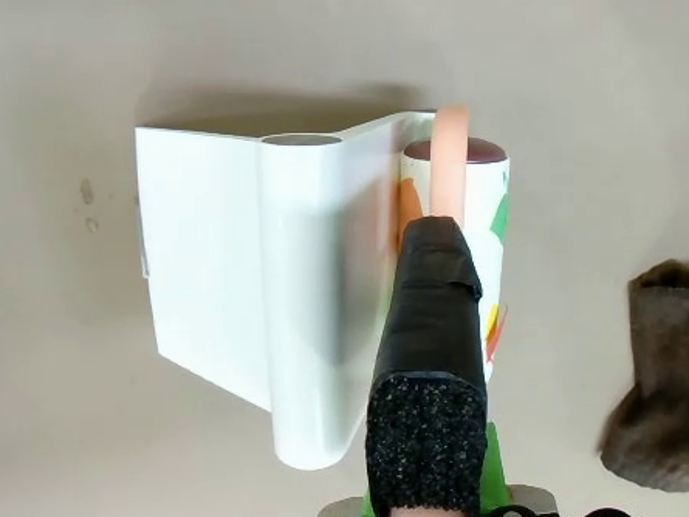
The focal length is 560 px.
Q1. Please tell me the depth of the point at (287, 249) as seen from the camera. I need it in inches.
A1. Around 6.0 inches.

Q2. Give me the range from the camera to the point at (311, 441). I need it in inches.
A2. Looks like 6.9 inches.

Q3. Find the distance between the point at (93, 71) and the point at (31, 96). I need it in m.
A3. ~0.028 metres

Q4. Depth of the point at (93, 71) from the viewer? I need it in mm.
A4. Estimated at 202 millimetres.

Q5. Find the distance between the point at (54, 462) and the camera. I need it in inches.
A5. Roughly 10.0 inches.

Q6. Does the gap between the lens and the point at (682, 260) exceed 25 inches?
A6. No

